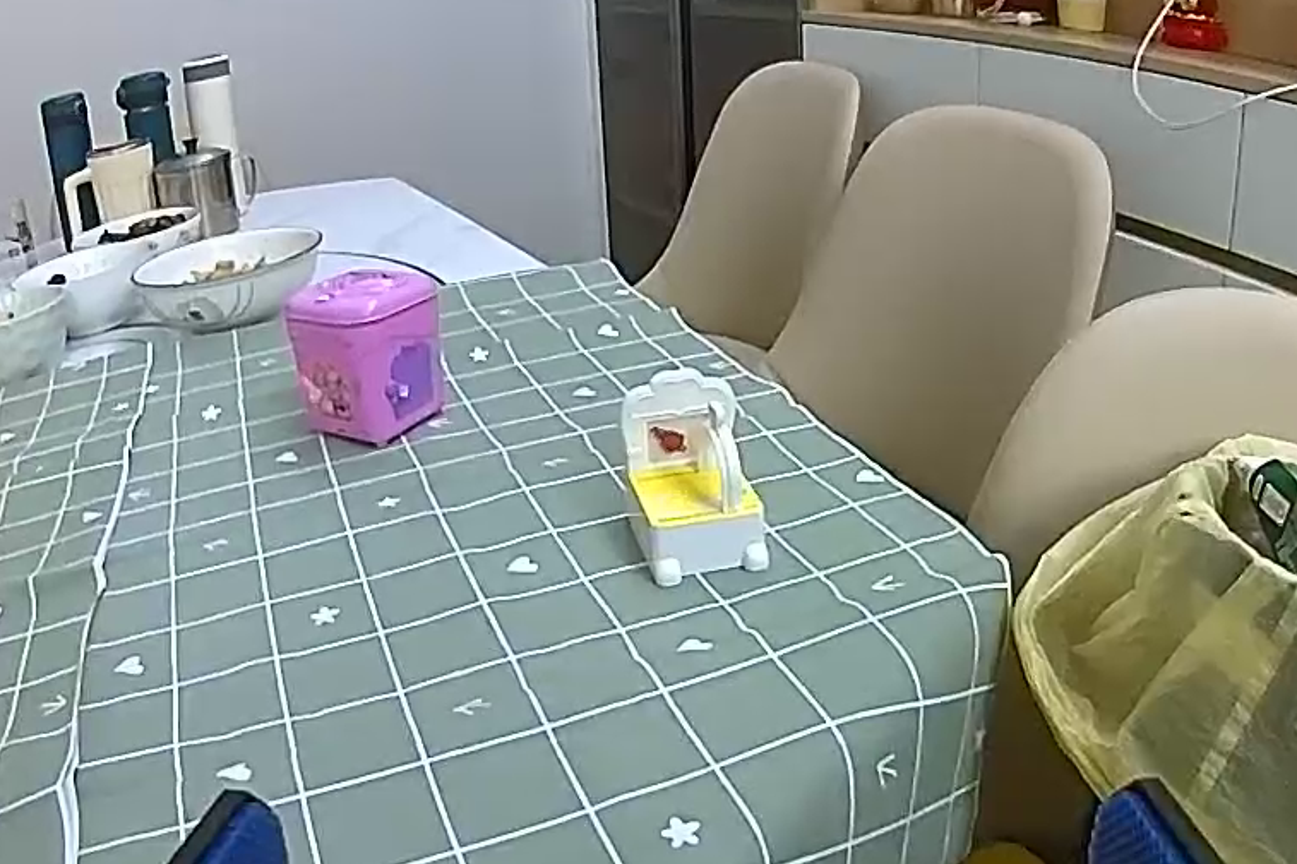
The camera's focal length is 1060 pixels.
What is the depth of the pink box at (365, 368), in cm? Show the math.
Actual size ≈ 10.6 cm
Opposite edges: (357, 269), (372, 442)
Apparent size = √((372 - 357)² + (442 - 269)²) = 174 px
Distance = focal length · actual size / apparent size = 1060 · 10.6 / 174 = 64.6 cm
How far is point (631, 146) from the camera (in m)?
2.23
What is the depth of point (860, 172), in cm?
120.1
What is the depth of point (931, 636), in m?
0.45
